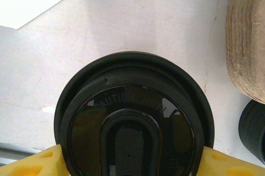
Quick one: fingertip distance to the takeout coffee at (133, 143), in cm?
1.7 centimeters

